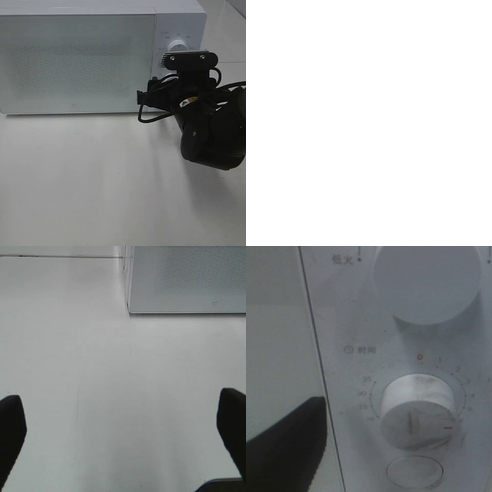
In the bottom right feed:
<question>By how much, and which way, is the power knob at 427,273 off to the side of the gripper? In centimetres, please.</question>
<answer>0.5 centimeters to the right</answer>
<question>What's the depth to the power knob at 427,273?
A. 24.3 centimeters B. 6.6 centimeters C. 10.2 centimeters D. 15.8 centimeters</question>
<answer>C</answer>
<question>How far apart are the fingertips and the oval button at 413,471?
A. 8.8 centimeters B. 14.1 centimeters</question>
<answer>A</answer>
